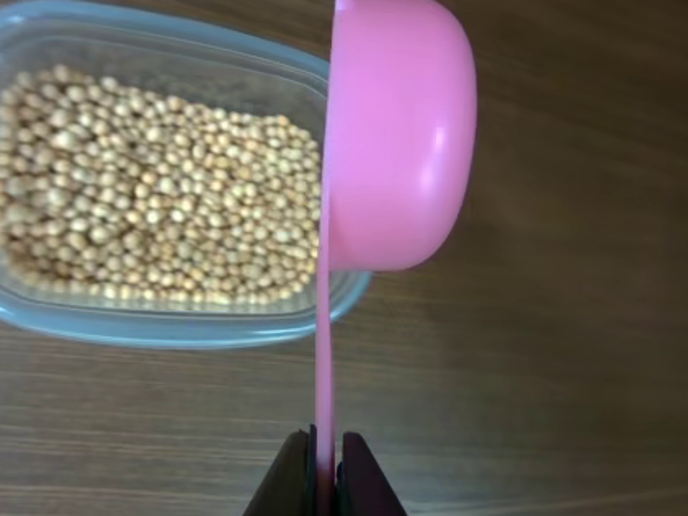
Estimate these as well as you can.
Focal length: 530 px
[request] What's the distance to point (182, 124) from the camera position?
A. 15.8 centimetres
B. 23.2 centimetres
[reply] B. 23.2 centimetres
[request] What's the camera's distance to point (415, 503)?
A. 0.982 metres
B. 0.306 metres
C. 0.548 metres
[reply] B. 0.306 metres
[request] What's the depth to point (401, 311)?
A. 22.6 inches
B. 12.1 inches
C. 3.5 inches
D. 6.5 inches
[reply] B. 12.1 inches
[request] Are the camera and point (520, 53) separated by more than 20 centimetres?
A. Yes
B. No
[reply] A. Yes
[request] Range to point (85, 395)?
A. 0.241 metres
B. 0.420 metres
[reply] A. 0.241 metres
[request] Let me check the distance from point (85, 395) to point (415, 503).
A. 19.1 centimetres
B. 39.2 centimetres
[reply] A. 19.1 centimetres
